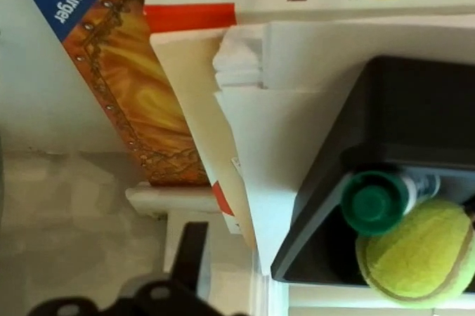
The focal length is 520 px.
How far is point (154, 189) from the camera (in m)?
0.46
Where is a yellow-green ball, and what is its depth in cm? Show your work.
Location: (417, 262)
Edge pixels: (372, 286), (474, 231)
Apparent size = √((474 - 372)² + (286 - 231)²) = 116 px
Real size ≈ 5.9 cm
Distance from the camera = focal length × real size / apparent size = 520 × 5.9 / 116 = 26.4 cm
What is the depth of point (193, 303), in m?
0.11
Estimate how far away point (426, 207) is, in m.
0.26
